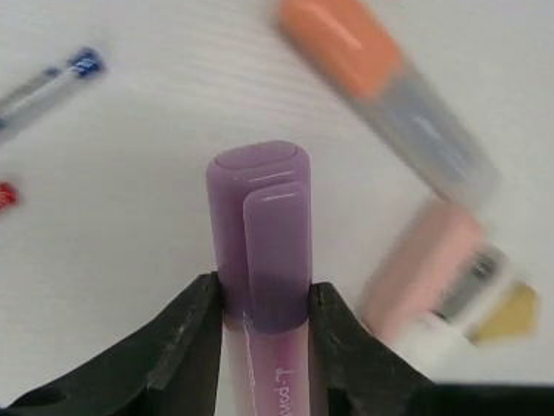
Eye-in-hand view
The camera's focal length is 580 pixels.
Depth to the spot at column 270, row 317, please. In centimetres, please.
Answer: 13.3 centimetres
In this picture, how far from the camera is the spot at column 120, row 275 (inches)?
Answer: 7.7 inches
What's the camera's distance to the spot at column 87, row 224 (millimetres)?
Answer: 188 millimetres
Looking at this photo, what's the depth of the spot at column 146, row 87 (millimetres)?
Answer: 182 millimetres
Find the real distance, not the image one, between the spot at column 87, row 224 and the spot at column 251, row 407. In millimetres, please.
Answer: 81 millimetres
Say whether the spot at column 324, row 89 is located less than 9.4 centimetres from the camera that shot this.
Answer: No
